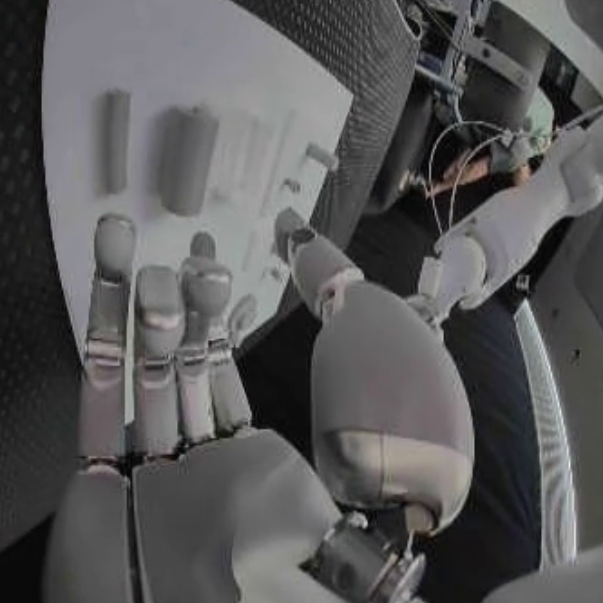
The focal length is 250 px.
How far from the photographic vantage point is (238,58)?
0.477 feet

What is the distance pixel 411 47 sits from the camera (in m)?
0.418

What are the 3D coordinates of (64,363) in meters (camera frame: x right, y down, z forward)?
(-0.201, 0.046, 0.142)

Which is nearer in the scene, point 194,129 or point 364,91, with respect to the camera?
point 194,129

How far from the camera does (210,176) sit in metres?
0.182

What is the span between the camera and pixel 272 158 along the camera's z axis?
240 millimetres

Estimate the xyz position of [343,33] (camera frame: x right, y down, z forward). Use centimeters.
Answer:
(6.5, -26.2, 23.2)

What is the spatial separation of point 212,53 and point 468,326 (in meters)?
2.429

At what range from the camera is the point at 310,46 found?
0.206 metres

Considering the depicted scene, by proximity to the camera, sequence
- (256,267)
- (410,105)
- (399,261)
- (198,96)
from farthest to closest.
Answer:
(399,261)
(410,105)
(256,267)
(198,96)

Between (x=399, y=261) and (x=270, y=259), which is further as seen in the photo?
(x=399, y=261)

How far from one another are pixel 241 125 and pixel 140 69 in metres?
0.100

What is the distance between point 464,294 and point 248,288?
1.190ft

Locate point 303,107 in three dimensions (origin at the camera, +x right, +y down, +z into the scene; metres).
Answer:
(0.008, -0.173, 0.241)

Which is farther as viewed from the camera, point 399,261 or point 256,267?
point 399,261

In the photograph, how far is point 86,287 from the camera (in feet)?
0.432

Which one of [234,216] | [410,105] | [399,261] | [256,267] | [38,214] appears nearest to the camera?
[38,214]

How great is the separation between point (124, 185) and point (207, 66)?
8.9cm

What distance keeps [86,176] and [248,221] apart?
176mm

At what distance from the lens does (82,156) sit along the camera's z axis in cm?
9.2

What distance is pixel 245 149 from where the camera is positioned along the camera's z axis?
202 mm

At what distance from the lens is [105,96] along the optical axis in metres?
0.087

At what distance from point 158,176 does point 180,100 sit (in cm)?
4.7
